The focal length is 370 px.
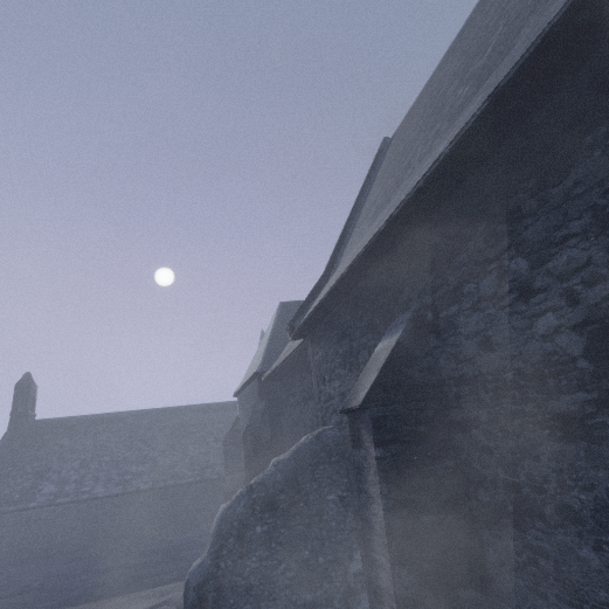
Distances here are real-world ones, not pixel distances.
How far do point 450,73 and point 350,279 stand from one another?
496 cm

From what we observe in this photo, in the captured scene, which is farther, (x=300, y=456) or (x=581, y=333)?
(x=300, y=456)

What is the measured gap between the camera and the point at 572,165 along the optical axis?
295cm

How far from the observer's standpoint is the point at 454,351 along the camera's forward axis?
4.29 m

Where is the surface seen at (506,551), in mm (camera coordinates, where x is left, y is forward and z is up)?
(-1945, 3682, -2371)

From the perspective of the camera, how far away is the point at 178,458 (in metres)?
29.0

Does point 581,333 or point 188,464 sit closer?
point 581,333

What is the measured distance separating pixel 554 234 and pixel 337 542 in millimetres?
6222

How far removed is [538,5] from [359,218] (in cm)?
615

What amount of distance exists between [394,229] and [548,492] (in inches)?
124

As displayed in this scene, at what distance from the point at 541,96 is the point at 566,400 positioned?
8.29ft

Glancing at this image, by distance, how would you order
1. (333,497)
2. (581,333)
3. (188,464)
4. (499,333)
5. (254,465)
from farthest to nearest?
(188,464), (254,465), (333,497), (499,333), (581,333)

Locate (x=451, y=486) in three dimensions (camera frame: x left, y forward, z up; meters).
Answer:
(-1.63, 4.22, -2.02)

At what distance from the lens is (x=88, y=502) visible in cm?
2512

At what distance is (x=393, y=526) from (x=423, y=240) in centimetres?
327

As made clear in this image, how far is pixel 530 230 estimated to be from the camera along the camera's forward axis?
3.32m

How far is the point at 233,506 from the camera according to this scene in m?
6.73

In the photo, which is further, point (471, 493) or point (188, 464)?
point (188, 464)

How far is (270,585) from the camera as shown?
20.8 feet

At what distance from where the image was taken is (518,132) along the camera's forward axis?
11.2 ft

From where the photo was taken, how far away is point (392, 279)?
550 cm

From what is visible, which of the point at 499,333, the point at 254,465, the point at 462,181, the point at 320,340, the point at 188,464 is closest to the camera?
the point at 499,333

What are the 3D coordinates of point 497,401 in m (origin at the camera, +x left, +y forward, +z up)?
(-1.89, 3.73, -0.95)
